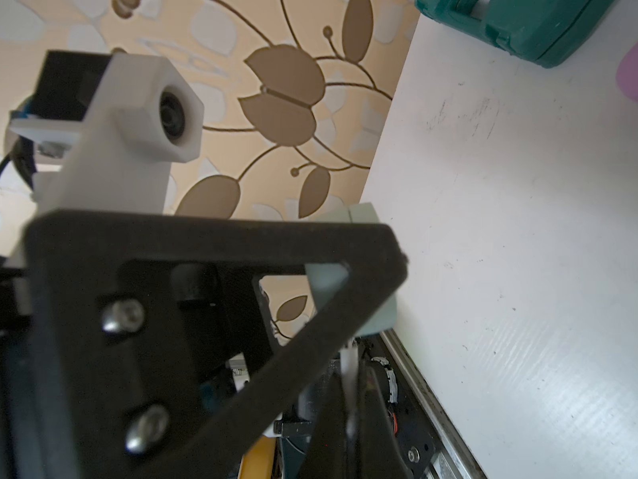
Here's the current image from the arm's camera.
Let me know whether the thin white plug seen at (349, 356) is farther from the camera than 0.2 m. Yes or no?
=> No.
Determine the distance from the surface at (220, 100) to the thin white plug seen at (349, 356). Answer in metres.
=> 0.476 m.
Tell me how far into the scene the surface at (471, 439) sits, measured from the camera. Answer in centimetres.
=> 24.3 cm.
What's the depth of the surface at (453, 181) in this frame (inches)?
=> 11.8 in.
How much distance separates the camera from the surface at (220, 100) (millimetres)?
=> 455 mm.
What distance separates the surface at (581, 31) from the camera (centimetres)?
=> 18.7 cm.
